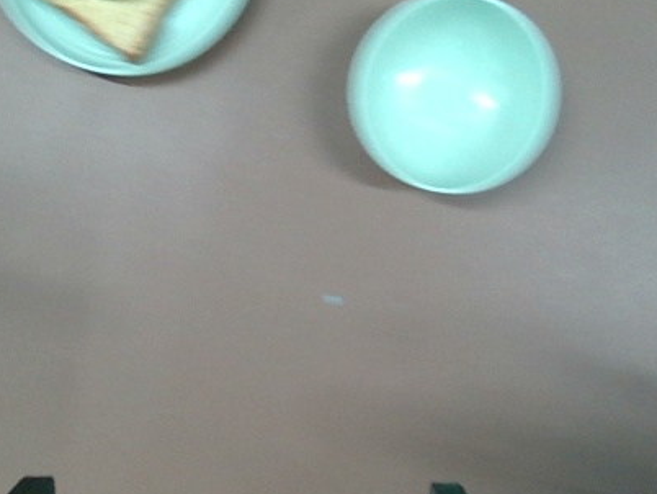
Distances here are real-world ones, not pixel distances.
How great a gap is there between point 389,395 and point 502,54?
0.27 meters

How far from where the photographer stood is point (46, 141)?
48.9cm

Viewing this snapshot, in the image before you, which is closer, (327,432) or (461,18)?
(461,18)

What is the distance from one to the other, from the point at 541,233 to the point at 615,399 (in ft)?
0.48

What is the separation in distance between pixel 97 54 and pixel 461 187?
29.1 cm

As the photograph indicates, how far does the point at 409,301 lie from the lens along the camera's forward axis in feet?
1.65

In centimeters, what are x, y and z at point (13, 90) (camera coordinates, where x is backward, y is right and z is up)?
(-48.6, -24.8, 12.3)

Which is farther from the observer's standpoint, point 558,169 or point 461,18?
point 558,169

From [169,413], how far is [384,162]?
0.860ft

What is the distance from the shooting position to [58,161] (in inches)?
19.30

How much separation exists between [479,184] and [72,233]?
1.029ft

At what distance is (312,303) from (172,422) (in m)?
0.15

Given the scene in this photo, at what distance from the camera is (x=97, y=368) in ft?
1.64

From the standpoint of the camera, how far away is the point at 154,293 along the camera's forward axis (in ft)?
1.63

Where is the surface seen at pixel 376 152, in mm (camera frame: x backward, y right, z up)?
(-450, 33, 65)

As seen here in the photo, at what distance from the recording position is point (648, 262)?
1.665 feet

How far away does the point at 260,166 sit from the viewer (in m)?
0.49

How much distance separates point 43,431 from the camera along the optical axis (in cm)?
50.0

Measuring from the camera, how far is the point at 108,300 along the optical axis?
497mm

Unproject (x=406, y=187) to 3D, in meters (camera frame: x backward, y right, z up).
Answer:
(-0.499, 0.059, 0.046)

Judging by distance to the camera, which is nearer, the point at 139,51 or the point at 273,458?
the point at 139,51
